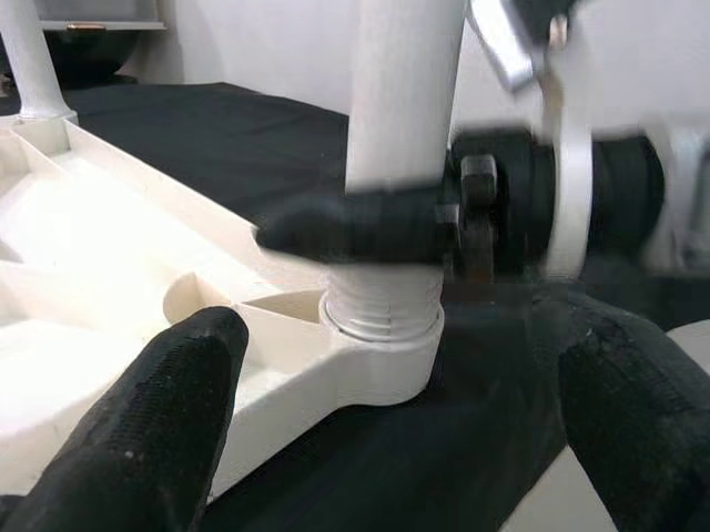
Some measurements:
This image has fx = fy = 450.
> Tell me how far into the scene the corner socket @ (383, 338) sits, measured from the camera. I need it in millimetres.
215 mm
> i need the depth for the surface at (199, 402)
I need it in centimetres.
7.2 cm
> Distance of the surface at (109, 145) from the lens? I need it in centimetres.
43.2 cm
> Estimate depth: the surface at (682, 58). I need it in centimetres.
44.6 cm
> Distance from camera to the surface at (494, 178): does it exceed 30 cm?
nope
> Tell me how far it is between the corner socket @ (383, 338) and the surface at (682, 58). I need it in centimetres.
45.7 cm
